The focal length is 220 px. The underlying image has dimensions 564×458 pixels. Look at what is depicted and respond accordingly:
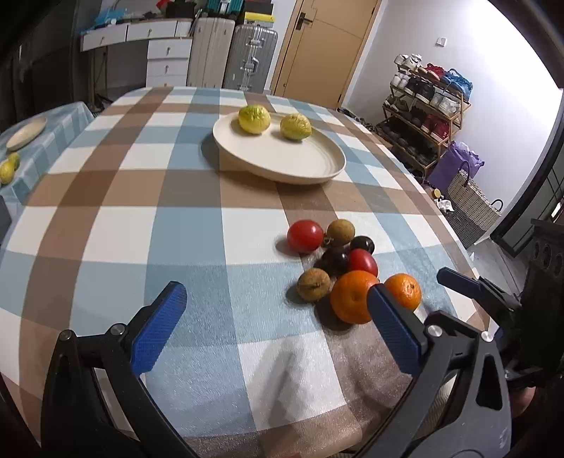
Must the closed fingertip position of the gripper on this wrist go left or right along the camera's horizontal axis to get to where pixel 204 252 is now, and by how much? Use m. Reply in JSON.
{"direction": "left", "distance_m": 0.059}

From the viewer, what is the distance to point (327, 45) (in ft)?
5.926

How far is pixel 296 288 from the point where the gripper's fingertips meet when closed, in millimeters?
49

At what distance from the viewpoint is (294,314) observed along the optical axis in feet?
0.509

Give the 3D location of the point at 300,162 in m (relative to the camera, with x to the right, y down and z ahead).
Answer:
(0.034, -0.085, 0.307)

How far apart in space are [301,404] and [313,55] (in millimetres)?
2692

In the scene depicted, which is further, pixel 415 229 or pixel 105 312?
pixel 415 229

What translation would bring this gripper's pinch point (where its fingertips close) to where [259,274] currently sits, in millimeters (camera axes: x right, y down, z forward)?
(-13, 9, 41)

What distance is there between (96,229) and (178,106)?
33.2 cm

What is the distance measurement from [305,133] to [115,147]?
0.973 ft

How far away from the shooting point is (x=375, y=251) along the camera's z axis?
0.226 metres

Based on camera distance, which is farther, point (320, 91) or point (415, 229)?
point (320, 91)

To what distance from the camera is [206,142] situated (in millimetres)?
289

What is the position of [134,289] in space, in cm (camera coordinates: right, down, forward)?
(-10.6, 5.1, 13.2)

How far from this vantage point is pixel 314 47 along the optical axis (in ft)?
5.924

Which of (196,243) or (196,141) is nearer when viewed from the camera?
(196,243)

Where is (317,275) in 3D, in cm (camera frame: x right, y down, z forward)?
(3.1, 4.1, 15.7)

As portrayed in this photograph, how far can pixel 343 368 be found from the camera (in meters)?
0.130

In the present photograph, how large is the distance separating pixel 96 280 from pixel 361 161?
1.436 ft

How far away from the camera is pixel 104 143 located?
9.25 inches

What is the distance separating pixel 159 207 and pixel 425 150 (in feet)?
6.026

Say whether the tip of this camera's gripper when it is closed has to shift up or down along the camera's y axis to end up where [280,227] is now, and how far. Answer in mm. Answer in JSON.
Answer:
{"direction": "up", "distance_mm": 29}

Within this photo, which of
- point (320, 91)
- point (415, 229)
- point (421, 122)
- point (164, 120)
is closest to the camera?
point (415, 229)

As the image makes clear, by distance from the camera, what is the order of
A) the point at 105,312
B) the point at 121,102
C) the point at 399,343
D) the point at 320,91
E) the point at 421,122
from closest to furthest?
the point at 399,343 → the point at 105,312 → the point at 121,102 → the point at 421,122 → the point at 320,91

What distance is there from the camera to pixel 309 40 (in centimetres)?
172.9

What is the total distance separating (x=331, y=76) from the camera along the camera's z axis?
2154 millimetres

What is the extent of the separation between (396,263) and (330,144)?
0.220m
